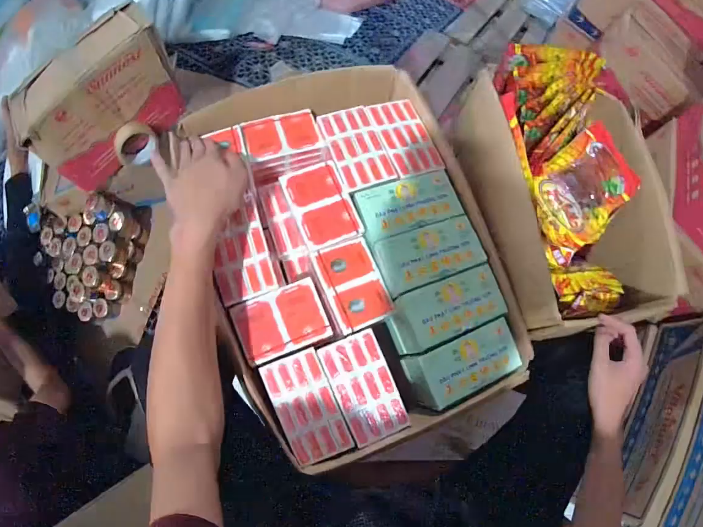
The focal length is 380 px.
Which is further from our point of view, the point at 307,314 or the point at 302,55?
the point at 302,55

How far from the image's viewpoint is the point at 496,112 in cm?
49.2

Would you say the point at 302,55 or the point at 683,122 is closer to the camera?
the point at 683,122

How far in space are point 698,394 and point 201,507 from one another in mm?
912

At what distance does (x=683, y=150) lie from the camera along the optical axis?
1.740ft

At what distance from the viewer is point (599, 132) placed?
515 mm

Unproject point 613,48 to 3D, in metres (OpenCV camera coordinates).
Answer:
(0.701, -0.638, 0.740)

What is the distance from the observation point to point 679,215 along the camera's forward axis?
492 mm

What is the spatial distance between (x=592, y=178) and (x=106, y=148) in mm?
911

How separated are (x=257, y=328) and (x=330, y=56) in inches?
39.54

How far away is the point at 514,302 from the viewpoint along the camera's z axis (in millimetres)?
469

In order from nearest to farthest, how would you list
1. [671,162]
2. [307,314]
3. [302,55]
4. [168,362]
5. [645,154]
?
1. [168,362]
2. [307,314]
3. [645,154]
4. [671,162]
5. [302,55]

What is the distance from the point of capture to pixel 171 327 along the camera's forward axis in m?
0.31

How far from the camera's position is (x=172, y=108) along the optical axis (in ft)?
2.28

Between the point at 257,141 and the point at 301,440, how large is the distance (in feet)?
1.31

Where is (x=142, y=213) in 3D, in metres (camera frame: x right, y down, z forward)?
(-0.524, -0.135, 0.836)

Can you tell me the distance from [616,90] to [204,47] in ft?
4.13

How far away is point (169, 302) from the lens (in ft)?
1.04

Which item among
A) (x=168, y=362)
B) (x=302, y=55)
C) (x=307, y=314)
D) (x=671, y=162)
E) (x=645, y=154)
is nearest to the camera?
(x=168, y=362)

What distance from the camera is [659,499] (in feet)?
1.48

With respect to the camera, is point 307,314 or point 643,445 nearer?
point 307,314

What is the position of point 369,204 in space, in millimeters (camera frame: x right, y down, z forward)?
(23, -78, 493)

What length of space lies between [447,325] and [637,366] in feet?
0.84
